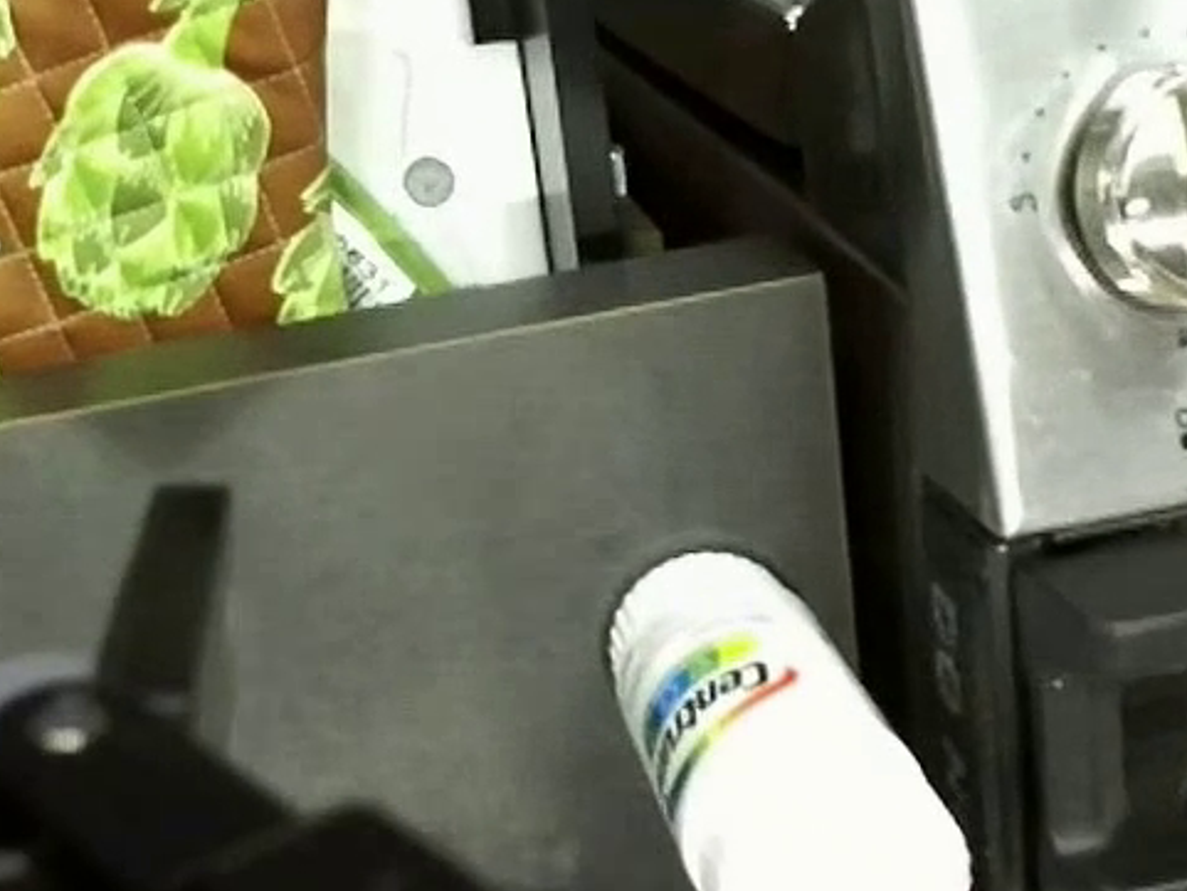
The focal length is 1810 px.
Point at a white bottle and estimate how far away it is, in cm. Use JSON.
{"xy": [793, 763], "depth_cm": 36.2}
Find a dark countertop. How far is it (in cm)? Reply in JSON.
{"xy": [423, 556], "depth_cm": 43.8}
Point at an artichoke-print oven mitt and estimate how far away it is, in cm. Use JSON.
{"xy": [28, 60], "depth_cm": 46.1}
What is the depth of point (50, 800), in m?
0.107
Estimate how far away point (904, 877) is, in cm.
34.8
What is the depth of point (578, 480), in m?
0.436
